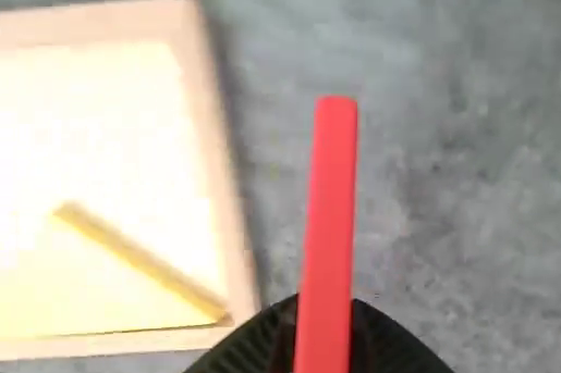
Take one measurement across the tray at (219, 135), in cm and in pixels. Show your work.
Physical span: about 12.2 cm
Opposite edges: (106, 3), (131, 351)
Apparent span = sqrt((131 - 106)^2 + (351 - 3)^2) = 349 px
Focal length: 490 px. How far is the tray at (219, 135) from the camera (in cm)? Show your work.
Distance = focal length * physical span / apparent span = 490 * 12.2 / 349 = 17.1 cm
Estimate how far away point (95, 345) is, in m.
0.190
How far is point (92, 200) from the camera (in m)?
0.178
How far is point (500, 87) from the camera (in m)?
0.161
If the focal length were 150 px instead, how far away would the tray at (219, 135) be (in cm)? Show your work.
Distance = focal length * physical span / apparent span = 150 * 12.2 / 349 = 5.2 cm
